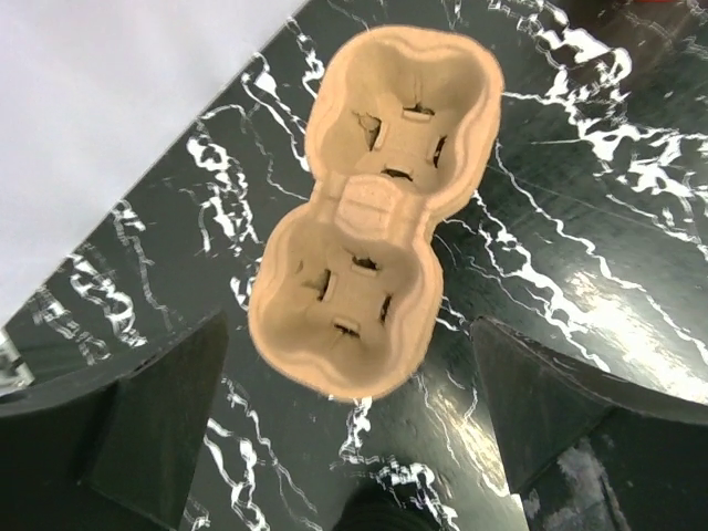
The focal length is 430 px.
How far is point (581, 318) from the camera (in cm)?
28.7
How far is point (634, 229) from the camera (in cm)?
28.1
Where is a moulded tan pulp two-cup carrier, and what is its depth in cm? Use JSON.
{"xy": [404, 124], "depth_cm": 28.1}
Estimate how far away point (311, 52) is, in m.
0.34
